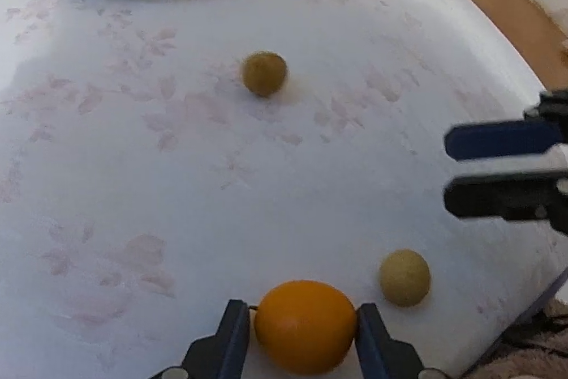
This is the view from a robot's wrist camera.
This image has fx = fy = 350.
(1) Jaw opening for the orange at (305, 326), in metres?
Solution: I'd put it at 0.034 metres.
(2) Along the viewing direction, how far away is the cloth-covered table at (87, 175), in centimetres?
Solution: About 13.3 centimetres from the camera.
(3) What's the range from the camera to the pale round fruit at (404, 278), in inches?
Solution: I'd say 5.4 inches.
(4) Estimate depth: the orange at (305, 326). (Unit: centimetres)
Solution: Its depth is about 10.6 centimetres.
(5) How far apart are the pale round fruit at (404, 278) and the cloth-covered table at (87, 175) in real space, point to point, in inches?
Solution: ~5.6 inches
